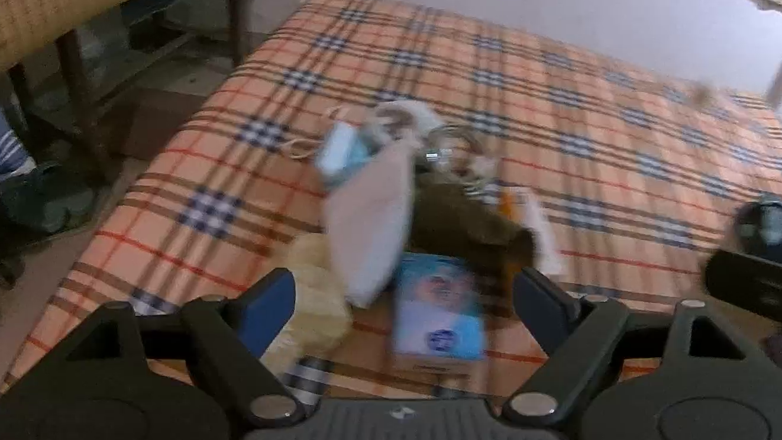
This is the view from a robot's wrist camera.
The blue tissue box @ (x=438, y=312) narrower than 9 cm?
yes
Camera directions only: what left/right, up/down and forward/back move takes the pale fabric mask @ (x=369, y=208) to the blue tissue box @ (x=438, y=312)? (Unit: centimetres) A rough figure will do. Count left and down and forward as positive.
[-4, 6, -1]
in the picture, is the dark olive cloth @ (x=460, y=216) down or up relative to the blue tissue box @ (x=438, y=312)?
up
